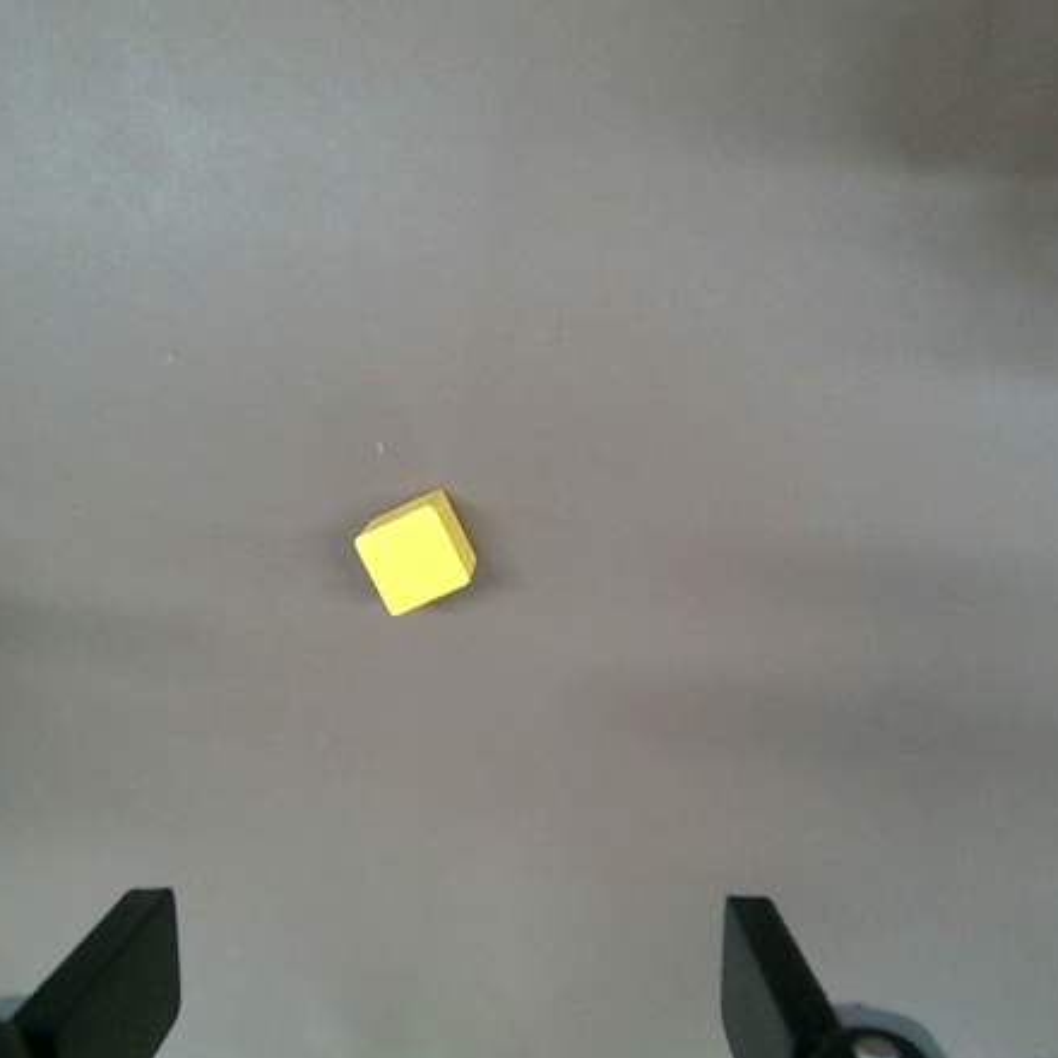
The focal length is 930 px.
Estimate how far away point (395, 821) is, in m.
0.614
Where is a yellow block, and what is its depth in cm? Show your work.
Position in the image: (414, 551)
Edge pixels: (396, 511), (438, 597)
Apparent span = √((438 - 396)² + (597 - 511)²) = 96 px
True span ≈ 5.3 cm
Depth = focal length · true span / apparent span = 930 · 5.3 / 96 = 51.3 cm
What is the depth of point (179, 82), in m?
0.501
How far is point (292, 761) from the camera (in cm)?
60.6
